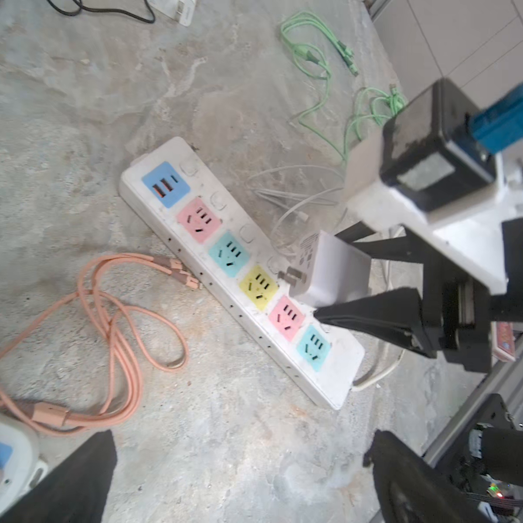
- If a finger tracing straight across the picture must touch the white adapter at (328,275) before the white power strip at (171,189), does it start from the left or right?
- right
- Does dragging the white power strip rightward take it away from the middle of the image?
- no
